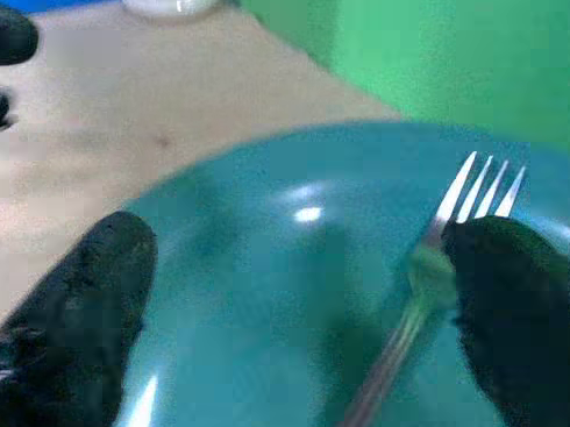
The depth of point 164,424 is thirteen centimetres.
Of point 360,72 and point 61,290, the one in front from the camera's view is point 61,290.
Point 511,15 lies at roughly twenty-two centimetres from the camera.
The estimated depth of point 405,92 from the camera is thirty-one centimetres.
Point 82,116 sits thirty-three centimetres from the camera.
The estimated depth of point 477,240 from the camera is nine centimetres.
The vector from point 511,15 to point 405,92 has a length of nine centimetres.
